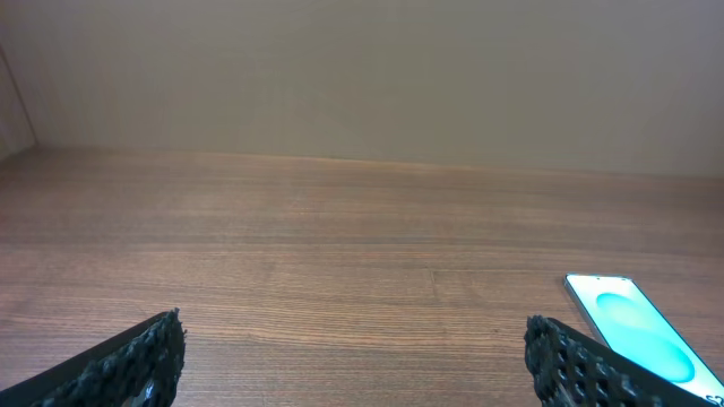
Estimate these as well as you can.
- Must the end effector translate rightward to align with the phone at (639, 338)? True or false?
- true
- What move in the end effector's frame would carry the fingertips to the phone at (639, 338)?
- right 239 mm, down 169 mm, forward 160 mm
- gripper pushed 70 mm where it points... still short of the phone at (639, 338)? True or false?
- true
